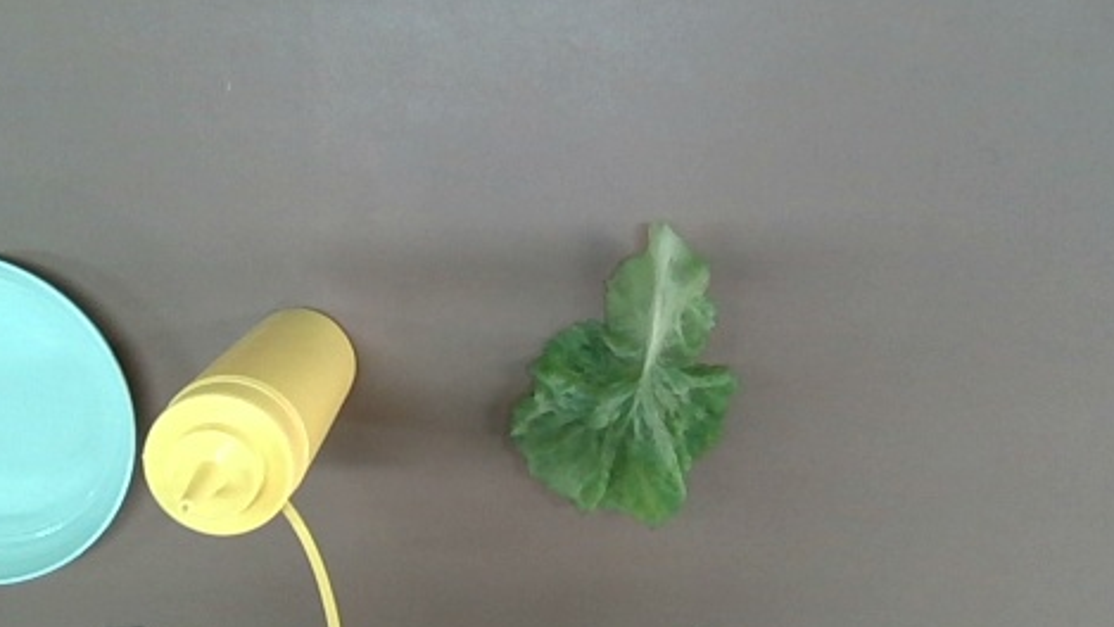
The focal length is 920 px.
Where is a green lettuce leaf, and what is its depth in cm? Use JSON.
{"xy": [621, 412], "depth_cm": 51.7}
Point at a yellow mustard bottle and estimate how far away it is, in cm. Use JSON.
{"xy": [236, 438], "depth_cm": 36.1}
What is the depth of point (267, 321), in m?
0.509
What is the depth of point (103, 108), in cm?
50.3
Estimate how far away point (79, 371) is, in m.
0.529
